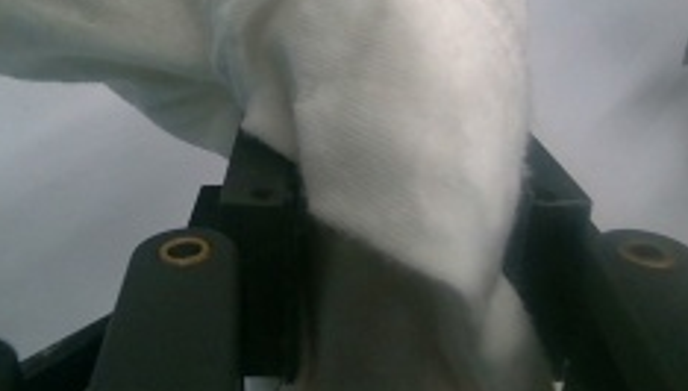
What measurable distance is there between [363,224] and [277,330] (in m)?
0.018

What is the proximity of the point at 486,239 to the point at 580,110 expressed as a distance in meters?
0.358

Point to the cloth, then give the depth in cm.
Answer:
(333, 57), 8.8 cm

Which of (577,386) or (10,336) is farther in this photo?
(10,336)

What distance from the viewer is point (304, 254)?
0.292ft

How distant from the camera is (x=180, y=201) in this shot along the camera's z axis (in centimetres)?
27.7

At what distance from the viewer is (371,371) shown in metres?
0.085

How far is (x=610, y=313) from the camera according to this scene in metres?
0.070

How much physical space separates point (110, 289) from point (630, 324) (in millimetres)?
226

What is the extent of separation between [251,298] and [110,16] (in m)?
0.065

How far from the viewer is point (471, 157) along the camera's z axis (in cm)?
8.3

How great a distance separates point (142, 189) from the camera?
271 mm

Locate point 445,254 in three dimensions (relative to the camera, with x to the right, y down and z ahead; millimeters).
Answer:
(12, 7, 81)

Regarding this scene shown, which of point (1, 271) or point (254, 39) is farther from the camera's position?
point (1, 271)

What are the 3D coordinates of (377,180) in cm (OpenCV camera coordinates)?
(0.4, -0.2, 8.3)

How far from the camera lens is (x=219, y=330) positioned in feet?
0.202

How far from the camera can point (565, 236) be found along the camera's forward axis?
86 millimetres

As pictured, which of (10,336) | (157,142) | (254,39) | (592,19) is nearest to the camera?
(254,39)
